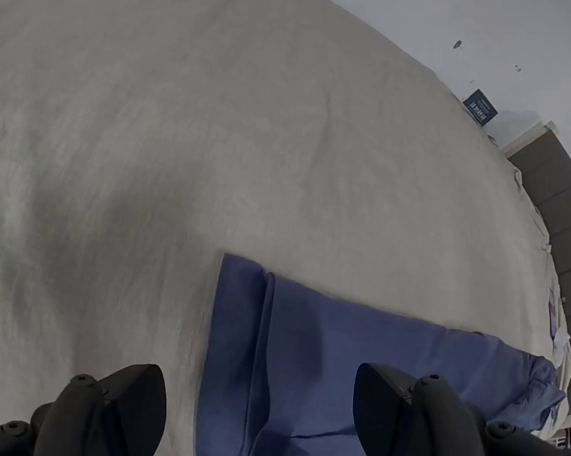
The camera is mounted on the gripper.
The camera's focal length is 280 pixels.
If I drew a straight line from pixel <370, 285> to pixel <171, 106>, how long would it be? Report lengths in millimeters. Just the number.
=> 198
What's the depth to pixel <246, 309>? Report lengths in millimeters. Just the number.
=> 142
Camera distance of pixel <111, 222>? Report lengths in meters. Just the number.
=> 0.127
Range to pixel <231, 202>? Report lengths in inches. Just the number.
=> 6.7
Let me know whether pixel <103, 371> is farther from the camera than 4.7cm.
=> yes
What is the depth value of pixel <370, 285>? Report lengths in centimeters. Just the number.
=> 20.7
